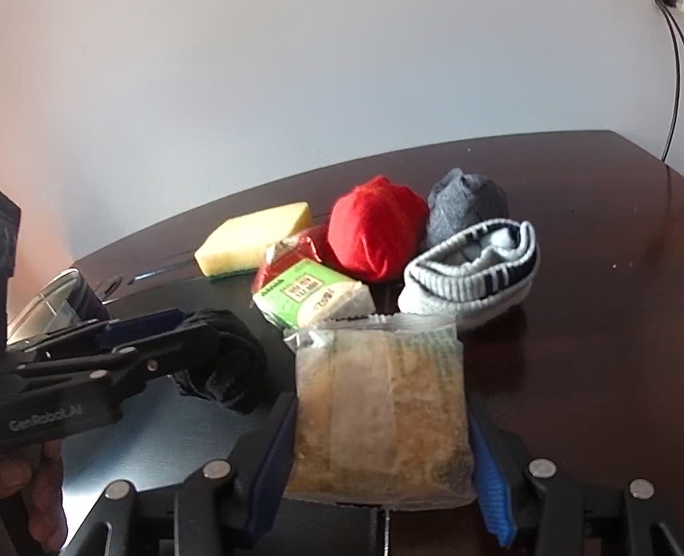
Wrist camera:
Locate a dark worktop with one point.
x=647, y=332
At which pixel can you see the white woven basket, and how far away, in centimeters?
I don't see any white woven basket in this image.
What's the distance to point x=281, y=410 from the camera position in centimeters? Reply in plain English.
The distance from the camera to point x=281, y=410 is 9.5 cm.
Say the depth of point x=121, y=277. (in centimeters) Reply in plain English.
From the lens, point x=121, y=277 is about 44.7 cm away.
